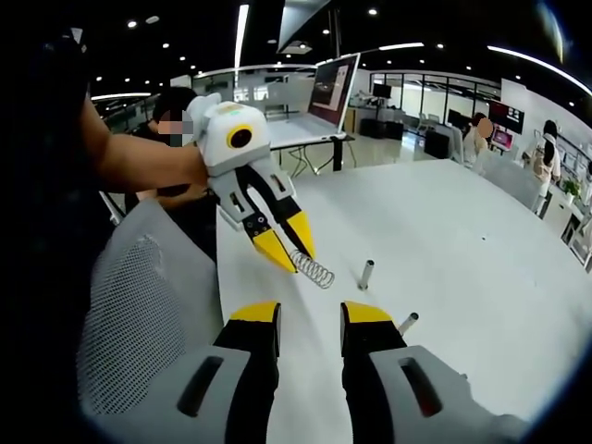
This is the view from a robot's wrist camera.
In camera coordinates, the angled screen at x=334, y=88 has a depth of 0.501 m.
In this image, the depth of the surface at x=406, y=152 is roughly 3.765 m.
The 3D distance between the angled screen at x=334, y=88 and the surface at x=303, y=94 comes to 4.909 m.
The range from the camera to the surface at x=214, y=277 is 0.303 m.
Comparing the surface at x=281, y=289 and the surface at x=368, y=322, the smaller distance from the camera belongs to the surface at x=368, y=322.
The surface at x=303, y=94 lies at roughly 4.485 m from the camera.
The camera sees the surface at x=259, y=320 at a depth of 0.084 m.
